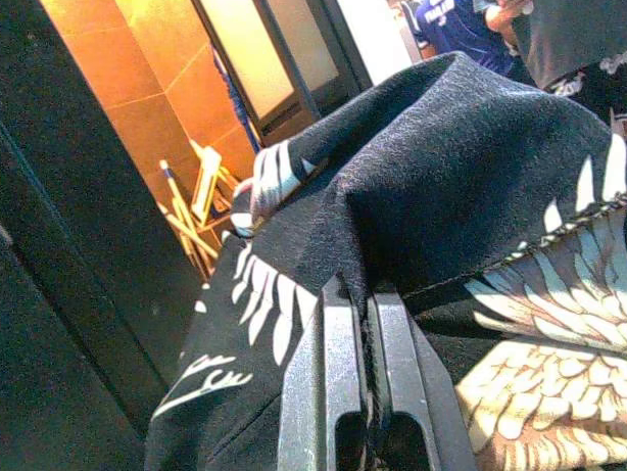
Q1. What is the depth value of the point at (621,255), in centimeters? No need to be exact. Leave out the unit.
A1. 10

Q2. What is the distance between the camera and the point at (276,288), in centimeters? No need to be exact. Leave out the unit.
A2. 14

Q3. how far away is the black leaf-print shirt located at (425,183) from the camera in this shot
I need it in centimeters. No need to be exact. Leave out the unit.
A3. 10

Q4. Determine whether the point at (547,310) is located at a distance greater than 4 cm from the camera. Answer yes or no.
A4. yes

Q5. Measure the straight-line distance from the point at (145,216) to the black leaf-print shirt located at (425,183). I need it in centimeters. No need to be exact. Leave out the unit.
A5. 38

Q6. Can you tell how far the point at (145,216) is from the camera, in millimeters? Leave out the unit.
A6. 421

